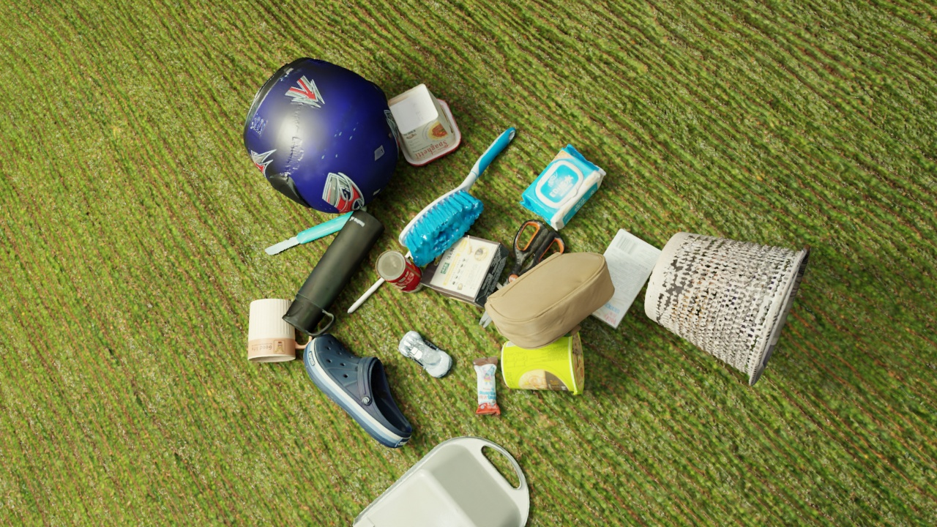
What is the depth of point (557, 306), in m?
1.03
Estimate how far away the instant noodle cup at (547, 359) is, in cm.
112.3
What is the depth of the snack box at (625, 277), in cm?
116.0
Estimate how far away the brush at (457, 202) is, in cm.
121.0
